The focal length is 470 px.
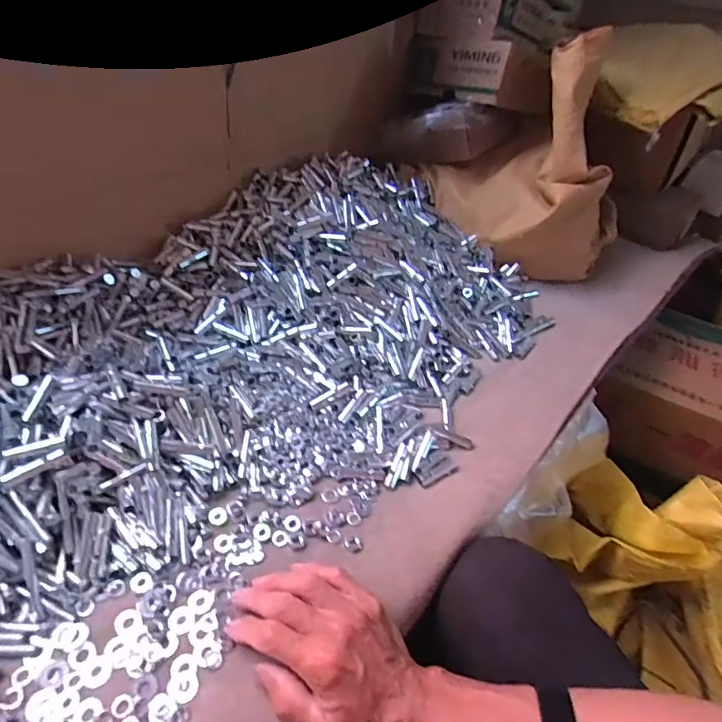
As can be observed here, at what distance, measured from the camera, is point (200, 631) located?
0.340 metres

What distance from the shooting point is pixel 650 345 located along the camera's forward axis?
79.3cm

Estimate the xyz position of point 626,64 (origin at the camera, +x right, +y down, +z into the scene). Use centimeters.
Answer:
(41.0, -45.7, 72.8)

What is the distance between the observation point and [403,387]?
530mm

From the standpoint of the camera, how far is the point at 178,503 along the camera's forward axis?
0.389 meters

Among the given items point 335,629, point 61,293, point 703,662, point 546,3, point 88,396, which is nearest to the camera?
point 335,629

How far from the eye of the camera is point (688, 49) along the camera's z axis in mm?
711

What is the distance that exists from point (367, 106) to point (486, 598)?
724 millimetres

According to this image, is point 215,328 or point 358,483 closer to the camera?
point 358,483

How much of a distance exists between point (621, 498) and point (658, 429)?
0.187 m

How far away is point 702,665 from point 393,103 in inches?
35.42

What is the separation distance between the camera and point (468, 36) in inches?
26.28

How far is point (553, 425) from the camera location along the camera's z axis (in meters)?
0.515

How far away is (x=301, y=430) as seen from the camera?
469 mm

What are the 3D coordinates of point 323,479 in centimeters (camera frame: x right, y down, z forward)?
(-3.6, 11.1, 44.4)

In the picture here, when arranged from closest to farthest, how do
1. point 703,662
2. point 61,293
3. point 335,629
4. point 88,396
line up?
point 335,629 < point 88,396 < point 61,293 < point 703,662

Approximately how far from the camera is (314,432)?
0.471 meters

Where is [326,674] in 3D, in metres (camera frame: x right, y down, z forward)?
(-0.022, 0.200, 0.302)

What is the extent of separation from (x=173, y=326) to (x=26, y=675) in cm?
32.5

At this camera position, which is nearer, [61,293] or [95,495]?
[95,495]

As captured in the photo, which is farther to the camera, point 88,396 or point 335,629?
point 88,396

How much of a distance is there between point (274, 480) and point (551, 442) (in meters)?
0.295

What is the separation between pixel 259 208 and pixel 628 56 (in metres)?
0.630
